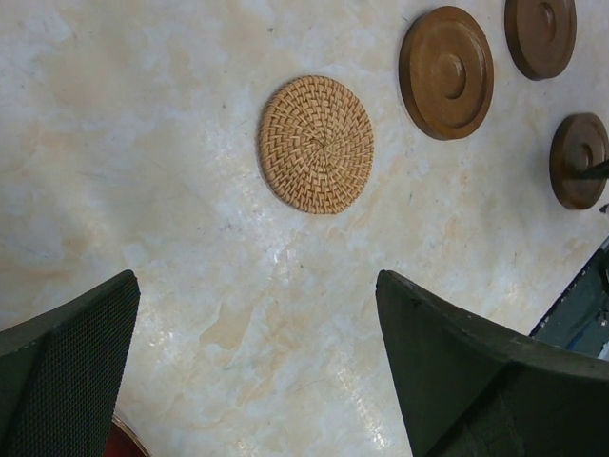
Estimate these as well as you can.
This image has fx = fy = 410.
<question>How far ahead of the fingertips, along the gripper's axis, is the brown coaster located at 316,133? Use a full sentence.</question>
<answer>The along-axis distance from the fingertips to the brown coaster located at 316,133 works out to 15.8cm.</answer>
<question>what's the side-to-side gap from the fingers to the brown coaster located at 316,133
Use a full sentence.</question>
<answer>I need to move sideways to line up with the brown coaster located at 316,133, and the move is 4.2cm right.</answer>
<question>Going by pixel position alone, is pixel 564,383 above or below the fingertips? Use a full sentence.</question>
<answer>In the frame, pixel 564,383 is below the fingertips.</answer>
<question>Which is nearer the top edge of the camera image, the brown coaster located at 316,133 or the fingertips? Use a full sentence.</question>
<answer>The brown coaster located at 316,133 is nearer the top of the camera image than the fingertips.</answer>
